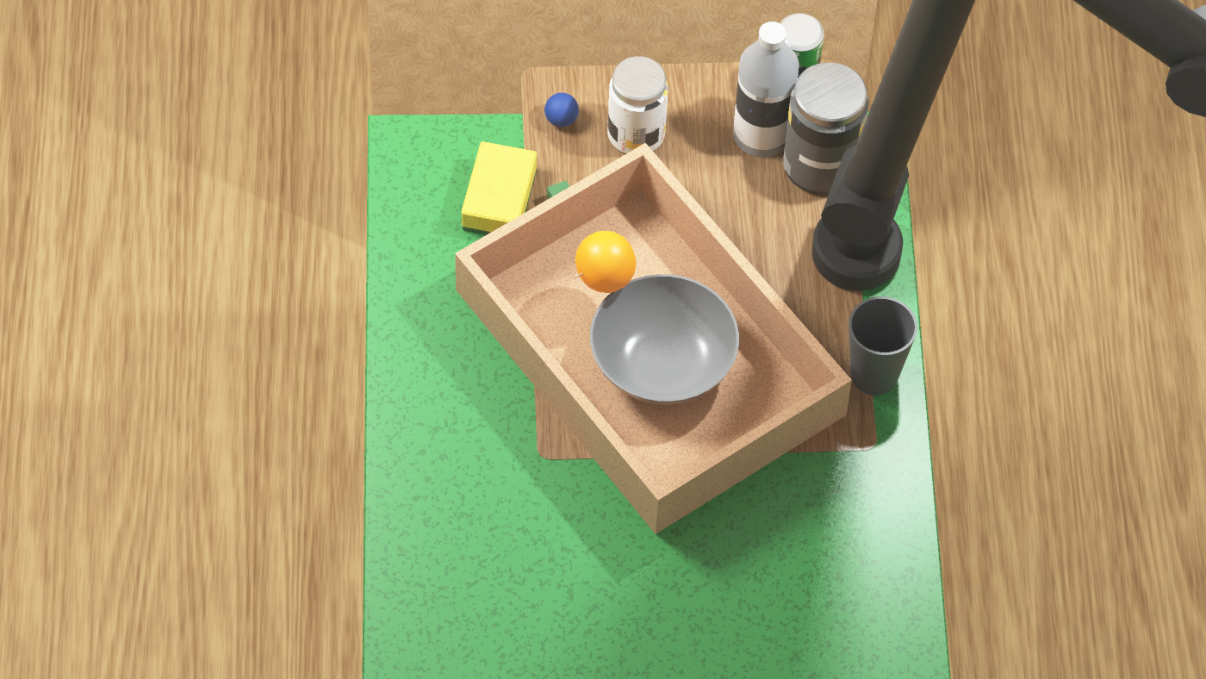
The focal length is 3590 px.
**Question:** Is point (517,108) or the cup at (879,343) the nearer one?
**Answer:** The cup at (879,343).

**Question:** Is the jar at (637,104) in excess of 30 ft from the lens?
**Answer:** No.

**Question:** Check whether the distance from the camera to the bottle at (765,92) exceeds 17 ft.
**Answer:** No.

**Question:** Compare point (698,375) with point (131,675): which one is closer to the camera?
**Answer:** Point (698,375).

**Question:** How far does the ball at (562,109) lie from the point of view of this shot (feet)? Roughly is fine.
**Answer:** 13 ft.

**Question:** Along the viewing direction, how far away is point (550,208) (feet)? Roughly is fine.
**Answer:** 13 ft.

